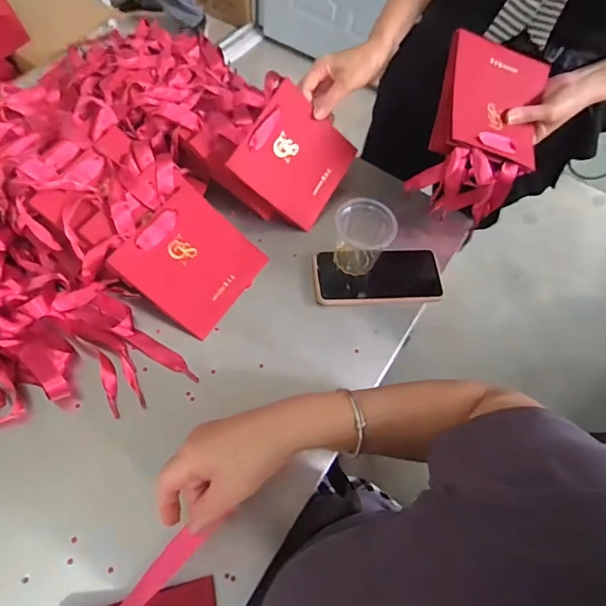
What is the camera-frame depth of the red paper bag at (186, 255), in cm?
53.9
